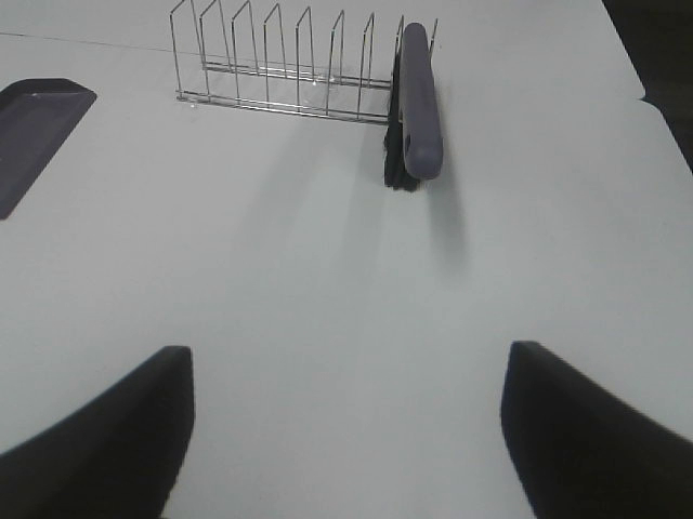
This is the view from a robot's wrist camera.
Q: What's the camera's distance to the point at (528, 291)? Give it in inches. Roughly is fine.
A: I'd say 19 inches.
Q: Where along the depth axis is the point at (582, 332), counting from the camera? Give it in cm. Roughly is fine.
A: Estimated at 44 centimetres.
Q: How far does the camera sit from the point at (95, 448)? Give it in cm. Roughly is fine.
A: I'd estimate 8 centimetres.
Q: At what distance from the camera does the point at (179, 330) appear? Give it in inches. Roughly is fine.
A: The point at (179, 330) sits about 17 inches away.
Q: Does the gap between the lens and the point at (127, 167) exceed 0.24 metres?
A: Yes.
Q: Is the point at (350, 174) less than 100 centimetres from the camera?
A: Yes.
